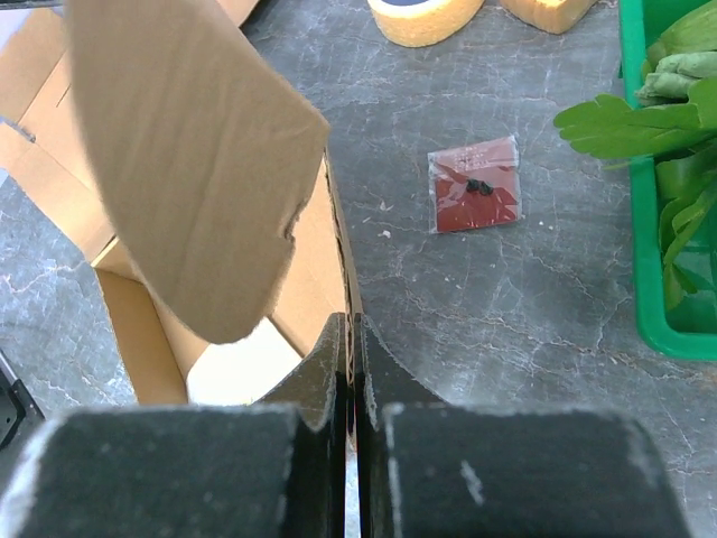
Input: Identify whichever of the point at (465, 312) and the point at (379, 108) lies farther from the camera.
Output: The point at (379, 108)
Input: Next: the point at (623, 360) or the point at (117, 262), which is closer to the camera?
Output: The point at (623, 360)
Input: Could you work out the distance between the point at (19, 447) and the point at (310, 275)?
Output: 15.4 inches
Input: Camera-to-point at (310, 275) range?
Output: 14.5 inches
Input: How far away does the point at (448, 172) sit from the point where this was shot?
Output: 13.6 inches
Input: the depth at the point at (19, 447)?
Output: 18.5 inches
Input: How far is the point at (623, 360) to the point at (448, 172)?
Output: 7.1 inches
